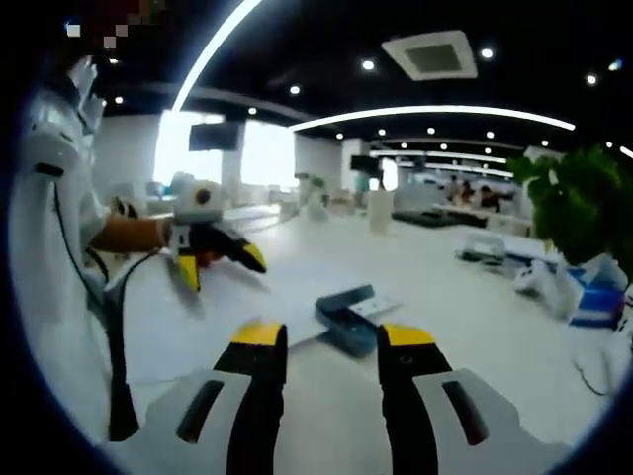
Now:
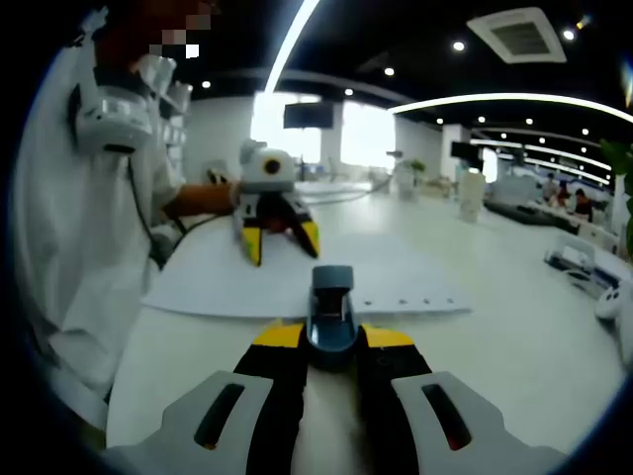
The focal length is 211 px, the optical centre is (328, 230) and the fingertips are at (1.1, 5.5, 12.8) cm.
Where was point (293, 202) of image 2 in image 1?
[226, 230]
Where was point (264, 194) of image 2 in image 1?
[194, 225]
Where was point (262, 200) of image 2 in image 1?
[192, 231]
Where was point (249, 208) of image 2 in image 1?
[182, 238]
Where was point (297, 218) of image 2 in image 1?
[234, 243]
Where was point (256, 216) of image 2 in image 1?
[190, 246]
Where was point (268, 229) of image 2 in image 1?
[202, 259]
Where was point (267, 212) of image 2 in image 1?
[199, 242]
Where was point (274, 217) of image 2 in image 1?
[207, 246]
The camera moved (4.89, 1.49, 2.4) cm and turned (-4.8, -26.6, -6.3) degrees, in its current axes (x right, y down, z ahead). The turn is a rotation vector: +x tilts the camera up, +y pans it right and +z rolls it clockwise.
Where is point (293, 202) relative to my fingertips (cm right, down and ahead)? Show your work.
Match in image 1: (226, 230)
Lens distortion: too large to triangulate
Estimated depth ≈ 28.9 cm
Right of the camera = (x - centre x) × depth / focal length = (293 - 328) × 28.9 / 211 = -4.8 cm
Down from the camera = (y - centre y) × depth / focal length = (202 - 230) × 28.9 / 211 = -3.8 cm
From the fingertips = (right, down, depth) - fingertips = (-4.8, -3.8, 28.9) - (1.1, 5.5, 12.8) = (-5.9, -9.3, 16.1) cm
Between the fingers? no
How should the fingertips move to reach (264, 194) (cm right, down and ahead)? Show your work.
Match in image 1: (194, 225)
Lens distortion: too large to triangulate
Estimated depth ≈ 28.9 cm
Right of the camera ≈ -9.1 cm
Down from the camera ≈ -5.2 cm
From the fingertips = (right, down, depth) - fingertips = (-9.1, -5.2, 28.9) - (1.1, 5.5, 12.8) = (-10.2, -10.7, 16.1) cm
Between the fingers? no
